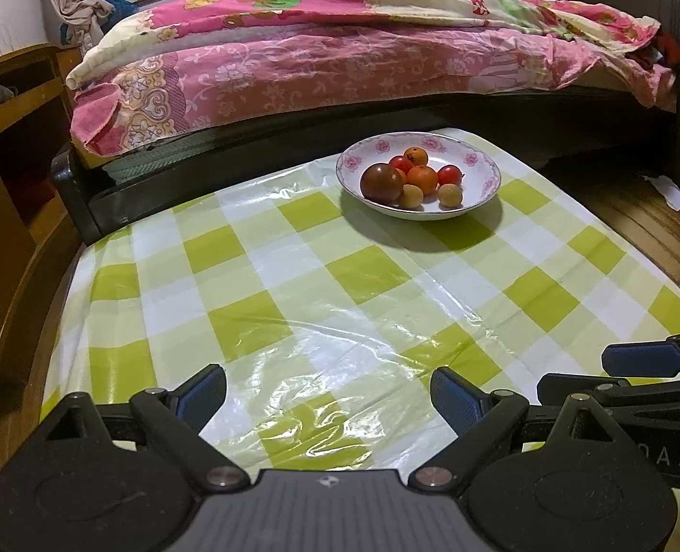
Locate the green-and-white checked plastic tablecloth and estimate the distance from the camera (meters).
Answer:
(278, 291), 0.299 meters

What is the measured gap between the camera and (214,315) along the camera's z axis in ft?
0.922

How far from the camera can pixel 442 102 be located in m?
0.477

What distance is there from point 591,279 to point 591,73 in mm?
615

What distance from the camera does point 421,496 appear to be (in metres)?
0.054

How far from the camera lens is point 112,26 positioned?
1616mm

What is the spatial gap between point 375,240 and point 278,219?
4.22 inches

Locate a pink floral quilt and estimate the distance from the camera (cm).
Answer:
[326,61], 39.2 cm

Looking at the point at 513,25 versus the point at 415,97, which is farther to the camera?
the point at 513,25

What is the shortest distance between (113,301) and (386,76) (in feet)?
1.413

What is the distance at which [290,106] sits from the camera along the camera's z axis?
1.324ft

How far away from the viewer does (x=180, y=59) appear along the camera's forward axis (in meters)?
0.341

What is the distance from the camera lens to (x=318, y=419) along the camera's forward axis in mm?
214

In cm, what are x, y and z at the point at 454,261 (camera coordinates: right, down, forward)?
(10.4, -1.3, 31.2)

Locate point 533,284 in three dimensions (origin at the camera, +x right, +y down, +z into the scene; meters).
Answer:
(0.172, 0.006, 0.283)

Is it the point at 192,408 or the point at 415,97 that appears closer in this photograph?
the point at 192,408

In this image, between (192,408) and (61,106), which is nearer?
(192,408)

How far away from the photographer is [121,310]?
0.282m

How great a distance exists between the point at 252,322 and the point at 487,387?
18.4cm
